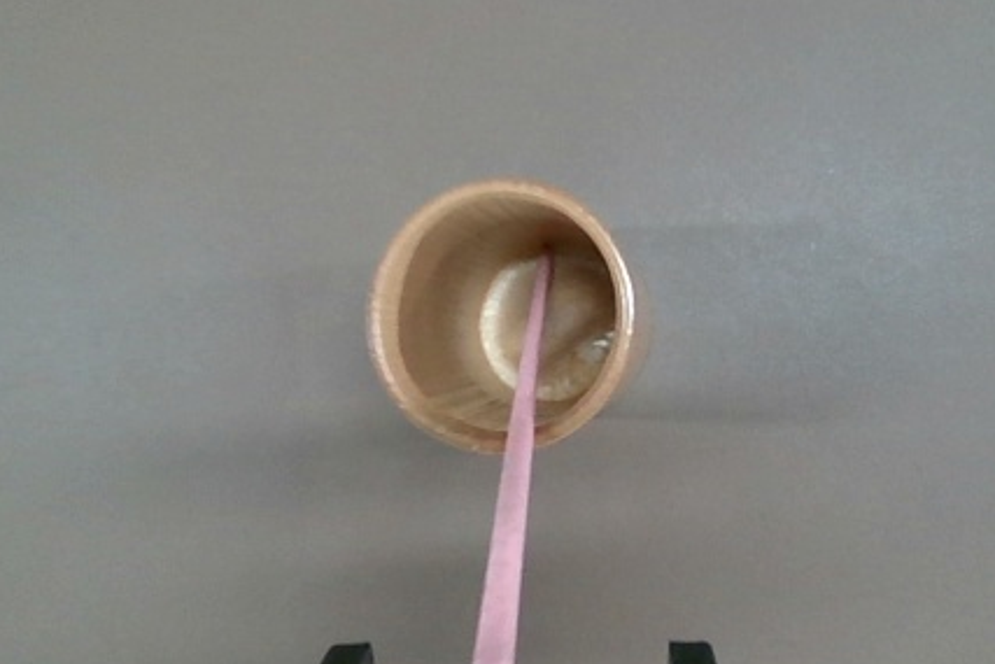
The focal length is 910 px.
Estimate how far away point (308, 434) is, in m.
0.410
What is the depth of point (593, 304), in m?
0.385
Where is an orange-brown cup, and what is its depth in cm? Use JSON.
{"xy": [450, 294], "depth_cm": 35.4}
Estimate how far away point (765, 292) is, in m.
0.384
